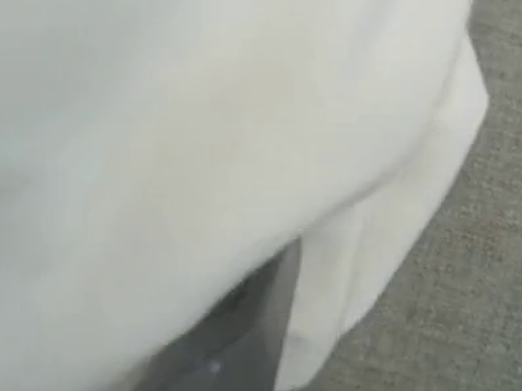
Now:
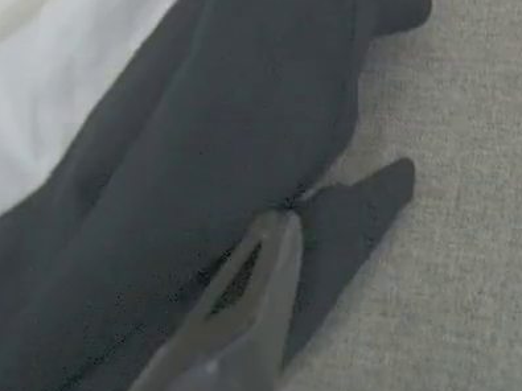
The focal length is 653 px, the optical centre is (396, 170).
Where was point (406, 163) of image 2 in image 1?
moved
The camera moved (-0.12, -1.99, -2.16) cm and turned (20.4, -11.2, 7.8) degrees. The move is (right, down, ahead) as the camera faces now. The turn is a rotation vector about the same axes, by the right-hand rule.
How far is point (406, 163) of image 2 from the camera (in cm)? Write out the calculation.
Match in image 1: it moved, so can't triangulate
Depth ≈ 16.0 cm
